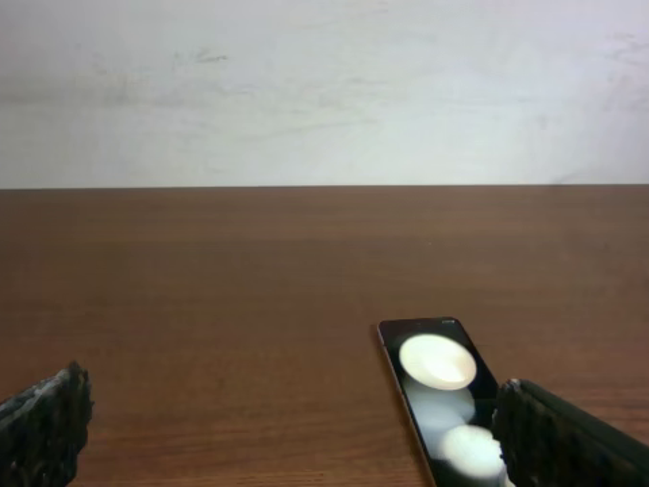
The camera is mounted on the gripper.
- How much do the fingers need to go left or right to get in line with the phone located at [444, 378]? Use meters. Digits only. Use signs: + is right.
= 0.102
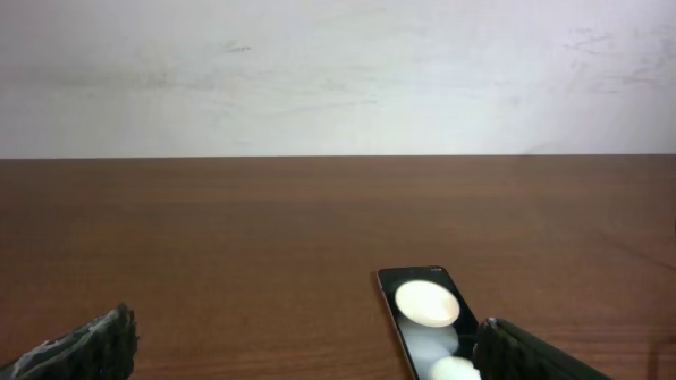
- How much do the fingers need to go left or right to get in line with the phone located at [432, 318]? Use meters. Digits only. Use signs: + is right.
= 0.101
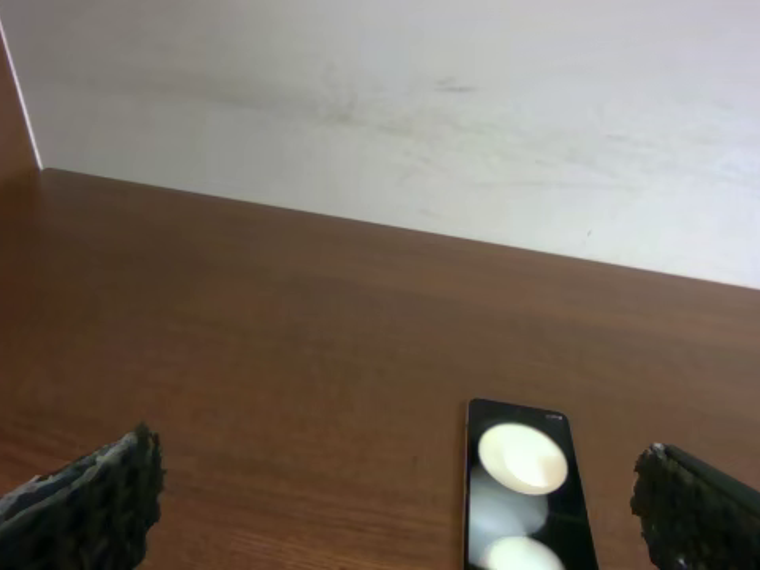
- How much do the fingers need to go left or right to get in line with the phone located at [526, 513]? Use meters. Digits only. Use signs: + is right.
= 0.066
